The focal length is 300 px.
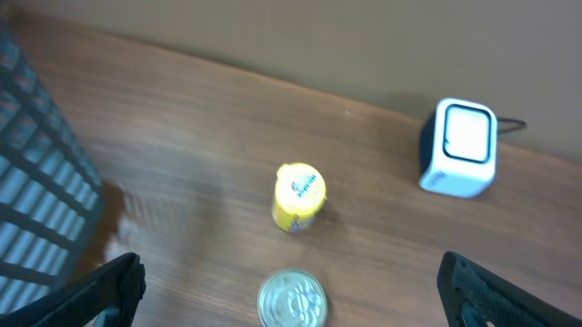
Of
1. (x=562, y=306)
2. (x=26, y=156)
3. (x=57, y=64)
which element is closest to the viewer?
(x=26, y=156)

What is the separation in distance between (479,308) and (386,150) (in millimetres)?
427

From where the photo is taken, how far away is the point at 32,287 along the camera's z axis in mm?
269

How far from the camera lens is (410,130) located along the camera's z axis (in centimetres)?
51.2

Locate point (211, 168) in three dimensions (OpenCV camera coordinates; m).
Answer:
(-0.118, 0.006, 0.433)

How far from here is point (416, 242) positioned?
40.9 centimetres

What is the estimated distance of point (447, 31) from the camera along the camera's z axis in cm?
40.7

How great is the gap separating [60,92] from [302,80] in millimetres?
403

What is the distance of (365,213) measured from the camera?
42.3 centimetres

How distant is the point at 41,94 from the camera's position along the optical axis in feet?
0.78

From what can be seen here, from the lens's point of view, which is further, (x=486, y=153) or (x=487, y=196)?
(x=487, y=196)

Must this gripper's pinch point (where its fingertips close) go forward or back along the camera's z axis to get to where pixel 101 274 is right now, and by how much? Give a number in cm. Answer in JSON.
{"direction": "back", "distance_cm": 1.9}

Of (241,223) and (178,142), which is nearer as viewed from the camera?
(241,223)

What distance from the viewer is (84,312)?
0.07 m

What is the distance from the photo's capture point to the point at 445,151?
0.41m

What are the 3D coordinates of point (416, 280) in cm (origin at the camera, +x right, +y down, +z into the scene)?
(16.2, 15.2, 38.3)

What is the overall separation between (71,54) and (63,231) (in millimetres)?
379

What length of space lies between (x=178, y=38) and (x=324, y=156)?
344 millimetres

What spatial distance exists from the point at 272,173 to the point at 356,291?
19.6 centimetres

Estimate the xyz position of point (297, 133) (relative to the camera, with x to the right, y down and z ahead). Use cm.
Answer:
(1.0, -4.9, 48.1)

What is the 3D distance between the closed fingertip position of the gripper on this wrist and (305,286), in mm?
261

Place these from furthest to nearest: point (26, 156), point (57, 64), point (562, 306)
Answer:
point (57, 64) → point (562, 306) → point (26, 156)

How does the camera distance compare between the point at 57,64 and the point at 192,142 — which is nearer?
the point at 192,142

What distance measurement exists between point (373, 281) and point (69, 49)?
63.4cm

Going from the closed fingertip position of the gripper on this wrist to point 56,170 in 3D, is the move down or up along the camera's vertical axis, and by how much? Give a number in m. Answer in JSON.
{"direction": "up", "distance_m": 0.028}

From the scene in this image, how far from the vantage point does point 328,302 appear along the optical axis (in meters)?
0.36

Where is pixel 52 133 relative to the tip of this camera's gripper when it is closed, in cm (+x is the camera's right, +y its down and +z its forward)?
(-20.6, -6.0, 15.7)
